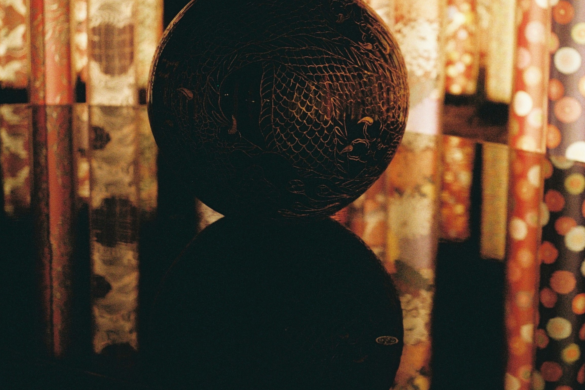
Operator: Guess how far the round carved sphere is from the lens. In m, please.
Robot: 1.78 m
